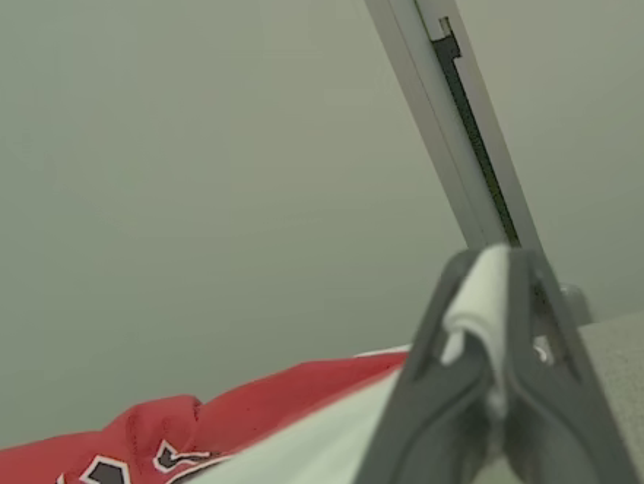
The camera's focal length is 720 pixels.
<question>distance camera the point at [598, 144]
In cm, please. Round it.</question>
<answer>around 57 cm</answer>
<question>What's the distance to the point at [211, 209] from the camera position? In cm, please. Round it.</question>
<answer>around 71 cm</answer>
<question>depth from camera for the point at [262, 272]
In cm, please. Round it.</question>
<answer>around 72 cm</answer>
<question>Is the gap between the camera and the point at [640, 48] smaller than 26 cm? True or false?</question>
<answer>false</answer>
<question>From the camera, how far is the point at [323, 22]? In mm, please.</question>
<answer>around 606 mm</answer>
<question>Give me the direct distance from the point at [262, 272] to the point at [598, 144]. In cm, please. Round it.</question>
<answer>around 34 cm</answer>
